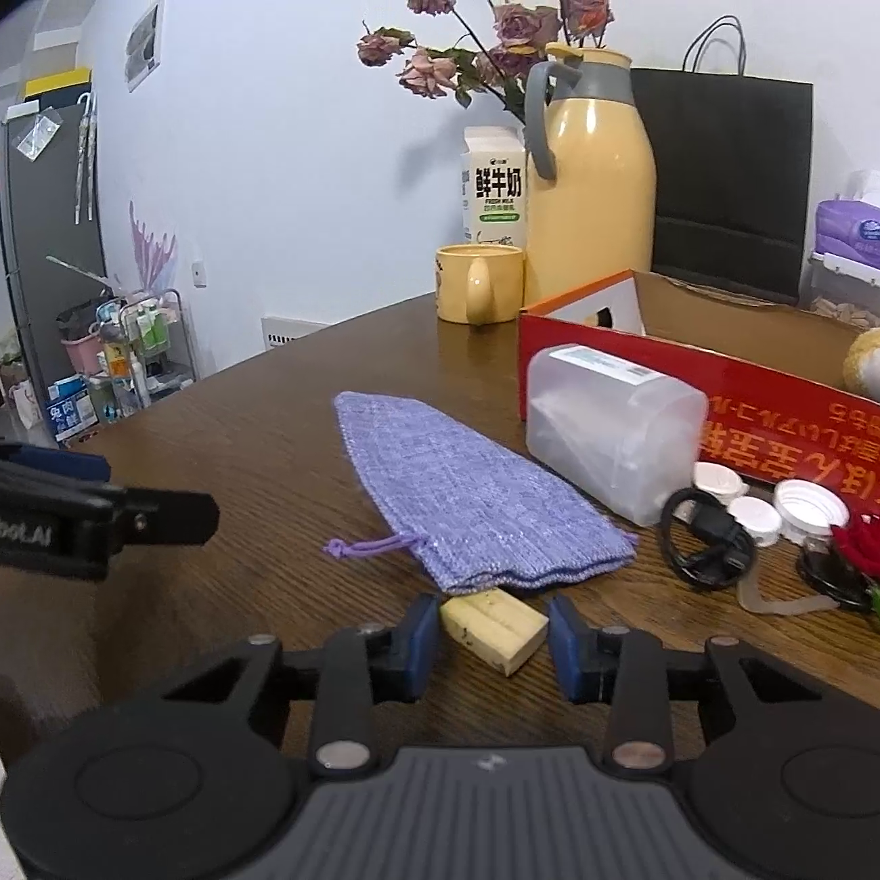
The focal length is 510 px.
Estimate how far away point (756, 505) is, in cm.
22.6
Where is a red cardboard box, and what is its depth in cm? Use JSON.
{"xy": [797, 413], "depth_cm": 21.9}
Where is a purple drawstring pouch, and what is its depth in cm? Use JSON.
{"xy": [466, 495], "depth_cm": 22.2}
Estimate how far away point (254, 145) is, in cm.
93.7
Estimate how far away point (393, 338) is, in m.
0.479
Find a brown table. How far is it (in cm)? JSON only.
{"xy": [290, 434], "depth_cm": 31.3}
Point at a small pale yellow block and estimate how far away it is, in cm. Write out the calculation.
Location: (493, 627)
Opposite edges: (455, 596), (534, 653)
Apparent size = √((534 - 455)² + (653 - 596)²) = 97 px
Physical size ≈ 3.2 cm
Depth = focal length · physical size / apparent size = 510 · 3.2 / 97 = 16.8 cm
